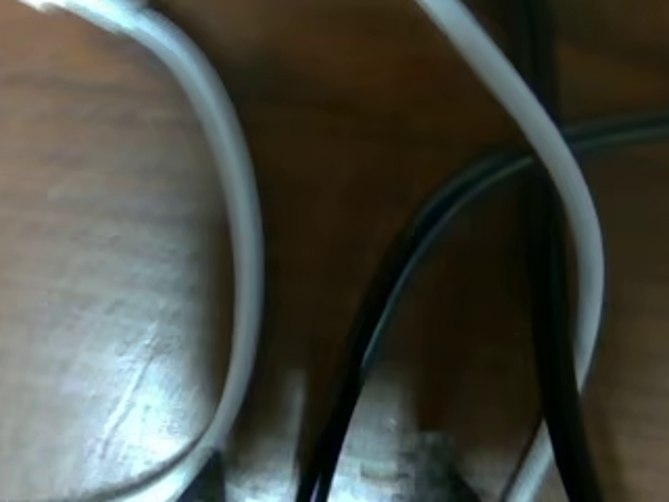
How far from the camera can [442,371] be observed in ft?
0.319

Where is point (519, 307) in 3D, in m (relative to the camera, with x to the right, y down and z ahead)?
(0.026, 0.008, 0.095)

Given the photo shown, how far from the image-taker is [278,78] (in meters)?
0.089

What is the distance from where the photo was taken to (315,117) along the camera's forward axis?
0.090 meters

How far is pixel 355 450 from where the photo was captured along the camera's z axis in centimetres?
10.1

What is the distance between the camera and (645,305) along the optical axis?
0.307ft

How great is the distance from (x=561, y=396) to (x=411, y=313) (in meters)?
0.025

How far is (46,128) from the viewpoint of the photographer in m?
0.092

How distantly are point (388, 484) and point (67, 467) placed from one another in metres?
0.050

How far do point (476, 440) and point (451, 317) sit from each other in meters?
0.020

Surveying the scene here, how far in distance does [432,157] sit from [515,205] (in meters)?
0.013

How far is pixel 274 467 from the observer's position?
102mm

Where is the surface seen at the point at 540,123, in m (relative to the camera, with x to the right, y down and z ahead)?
(0.027, -0.016, 0.089)

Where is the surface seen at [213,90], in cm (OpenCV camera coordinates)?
(-1.6, -2.1, 9.0)

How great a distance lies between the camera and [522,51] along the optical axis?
87 mm

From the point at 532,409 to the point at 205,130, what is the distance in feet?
0.199

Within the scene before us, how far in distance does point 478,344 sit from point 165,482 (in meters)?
0.053

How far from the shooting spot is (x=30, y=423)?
103 mm
